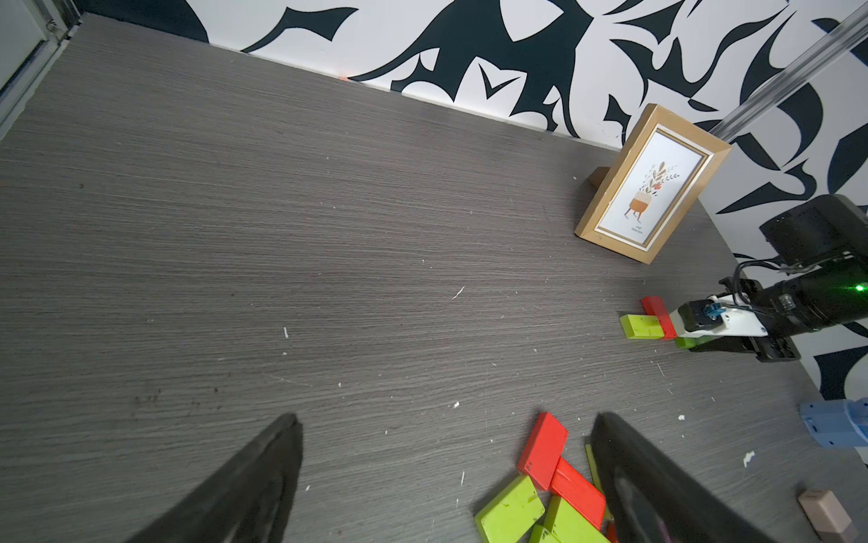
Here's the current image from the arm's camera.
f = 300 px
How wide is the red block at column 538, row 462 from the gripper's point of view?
3.5 cm

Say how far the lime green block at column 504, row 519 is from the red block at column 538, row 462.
5.6 cm

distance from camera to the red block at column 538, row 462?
29.2 cm

